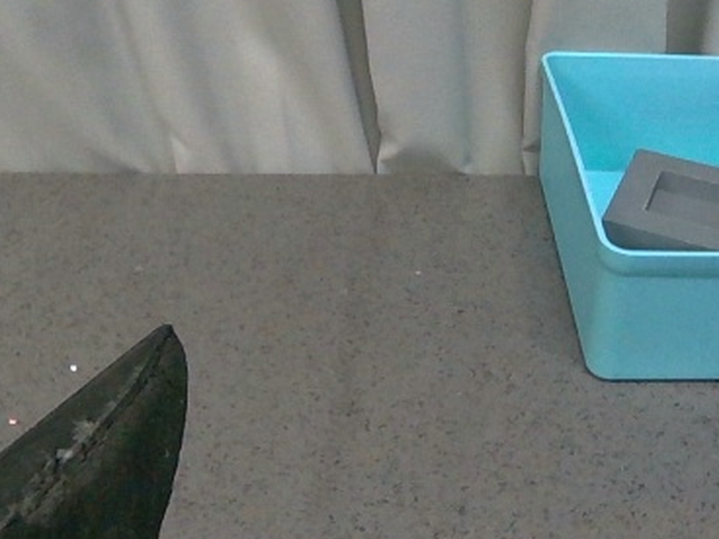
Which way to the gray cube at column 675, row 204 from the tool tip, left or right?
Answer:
right
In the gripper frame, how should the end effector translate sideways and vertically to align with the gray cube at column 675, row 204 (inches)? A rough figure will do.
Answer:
right by 5in and down by 7in
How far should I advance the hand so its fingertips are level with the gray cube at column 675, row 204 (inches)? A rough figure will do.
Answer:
13in
